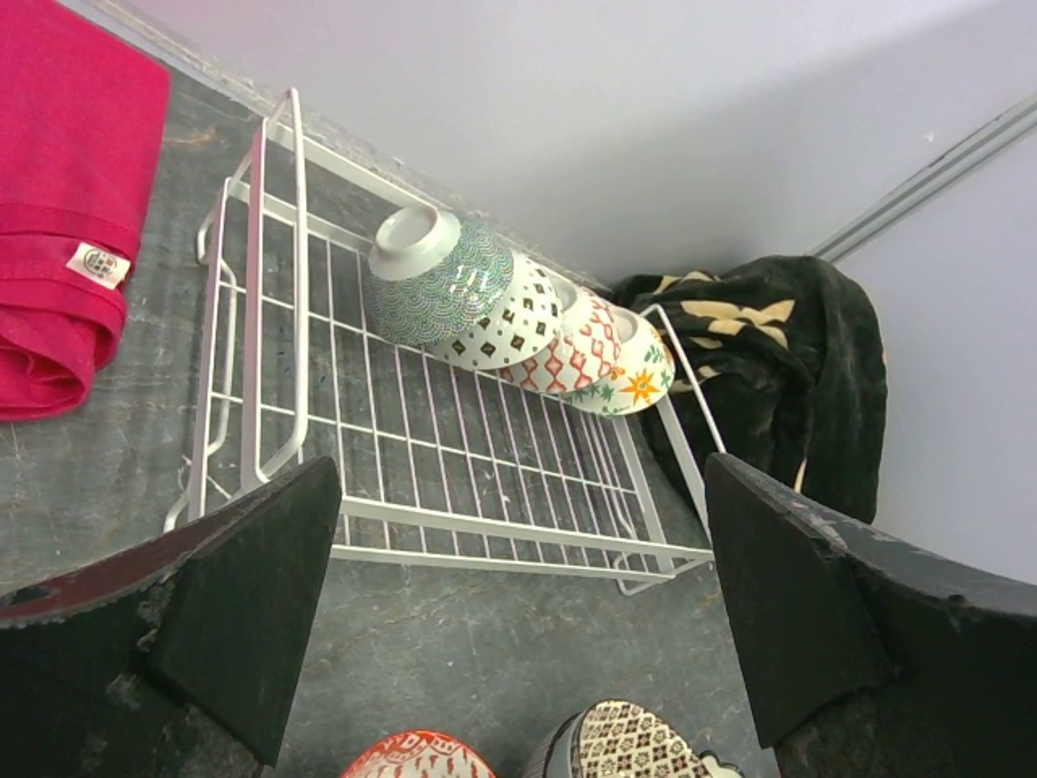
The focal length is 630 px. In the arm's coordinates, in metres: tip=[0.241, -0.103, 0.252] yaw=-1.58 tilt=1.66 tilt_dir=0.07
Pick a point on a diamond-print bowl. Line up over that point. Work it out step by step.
Diamond-print bowl: at (524, 323)
Where the gripper would land: (142, 734)
Gap right in the image: about 0.115 m
Gap up in the image: about 0.275 m
Image right, in the arm's axes = (cos(yaw), sin(yaw)) = (cos(-1.58), sin(-1.58)) = (-0.009, -1.000)
Image up, in the arm's axes = (-sin(yaw), cos(yaw)) = (1.000, -0.009)
Move = gap right * image right + gap up * image up = 0.115 * (-0.009, -1.000) + 0.275 * (1.000, -0.009) = (0.274, -0.117) m
Target = tip + move = (0.241, -0.103) + (0.274, -0.117) = (0.515, -0.220) m
Distance to move = sqrt(0.274^2 + (-0.117)^2) = 0.298 m
Lined up before the move (within 0.02 m)? 0.298 >= 0.02, so no
